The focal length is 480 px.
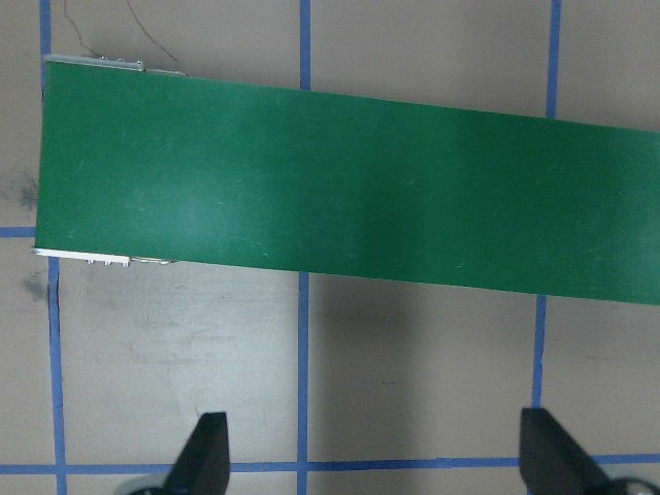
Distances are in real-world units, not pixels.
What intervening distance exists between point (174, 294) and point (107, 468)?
7.58 inches

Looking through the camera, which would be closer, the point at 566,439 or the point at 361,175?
the point at 566,439

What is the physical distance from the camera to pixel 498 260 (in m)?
0.411

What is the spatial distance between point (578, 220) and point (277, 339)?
11.80 inches

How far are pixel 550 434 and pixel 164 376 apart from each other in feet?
1.395

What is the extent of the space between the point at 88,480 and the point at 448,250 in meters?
0.425

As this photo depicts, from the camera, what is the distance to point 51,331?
0.468m

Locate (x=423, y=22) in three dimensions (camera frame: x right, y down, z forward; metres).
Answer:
(0.086, -0.217, 0.461)

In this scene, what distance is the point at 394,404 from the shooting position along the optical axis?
49.0 cm

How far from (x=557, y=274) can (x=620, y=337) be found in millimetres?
151

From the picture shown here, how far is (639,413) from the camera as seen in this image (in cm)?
50.6

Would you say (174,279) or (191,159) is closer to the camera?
(191,159)

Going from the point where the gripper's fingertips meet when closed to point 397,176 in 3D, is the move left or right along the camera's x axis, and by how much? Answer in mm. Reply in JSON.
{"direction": "right", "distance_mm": 41}

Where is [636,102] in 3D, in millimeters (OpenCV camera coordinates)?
(304, -145, 478)

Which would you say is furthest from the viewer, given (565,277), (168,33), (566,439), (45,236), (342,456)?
(342,456)

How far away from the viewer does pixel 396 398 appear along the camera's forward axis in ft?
1.607

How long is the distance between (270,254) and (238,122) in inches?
4.39

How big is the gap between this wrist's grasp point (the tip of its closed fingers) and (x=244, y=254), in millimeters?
257

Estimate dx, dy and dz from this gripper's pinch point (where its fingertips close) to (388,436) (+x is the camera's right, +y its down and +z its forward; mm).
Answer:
(44, 138, 332)

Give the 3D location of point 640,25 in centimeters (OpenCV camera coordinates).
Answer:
(30.5, -22.1, 47.2)

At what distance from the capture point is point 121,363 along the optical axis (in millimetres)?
474

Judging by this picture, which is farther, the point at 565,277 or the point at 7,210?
the point at 7,210

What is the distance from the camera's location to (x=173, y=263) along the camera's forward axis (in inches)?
18.45

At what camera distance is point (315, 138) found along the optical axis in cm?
39.6

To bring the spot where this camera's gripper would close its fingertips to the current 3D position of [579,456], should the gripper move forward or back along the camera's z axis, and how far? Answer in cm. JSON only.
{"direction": "back", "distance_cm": 4.5}

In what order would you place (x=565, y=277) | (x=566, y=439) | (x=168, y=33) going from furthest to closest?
(x=168, y=33) → (x=565, y=277) → (x=566, y=439)

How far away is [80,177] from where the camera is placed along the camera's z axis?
38.4 centimetres
